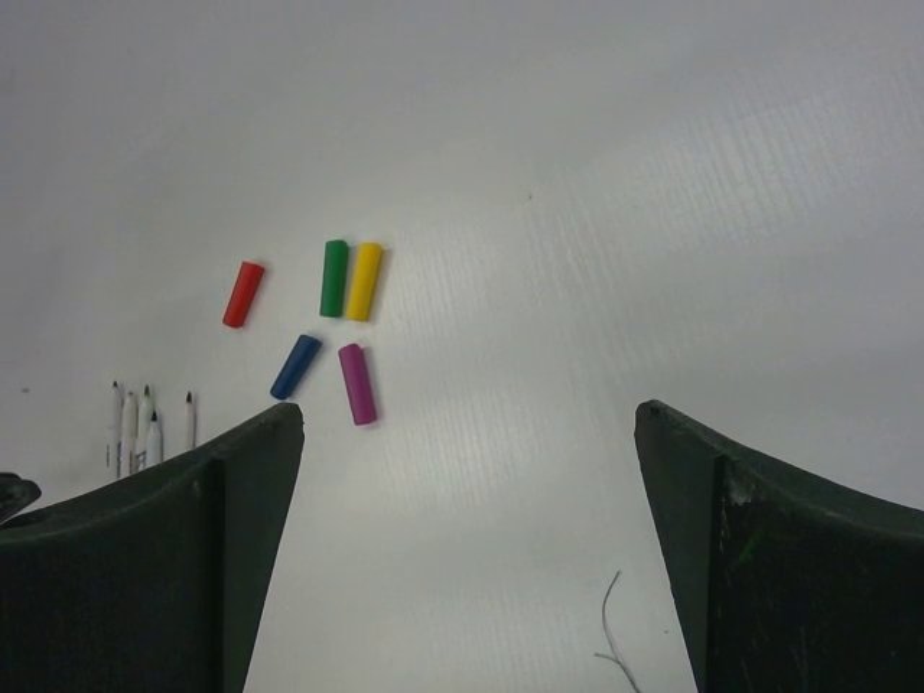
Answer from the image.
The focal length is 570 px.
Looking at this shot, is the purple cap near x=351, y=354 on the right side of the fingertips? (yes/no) No.
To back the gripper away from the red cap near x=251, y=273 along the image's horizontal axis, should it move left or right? Right.
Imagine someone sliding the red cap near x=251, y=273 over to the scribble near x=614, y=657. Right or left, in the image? Right.
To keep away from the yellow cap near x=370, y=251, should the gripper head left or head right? Right.
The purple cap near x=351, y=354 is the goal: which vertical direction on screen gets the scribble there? Up.
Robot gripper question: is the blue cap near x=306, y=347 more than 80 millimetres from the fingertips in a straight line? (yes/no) Yes.
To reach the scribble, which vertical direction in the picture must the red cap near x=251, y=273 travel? Down.
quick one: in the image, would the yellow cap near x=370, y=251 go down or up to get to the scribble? Down.
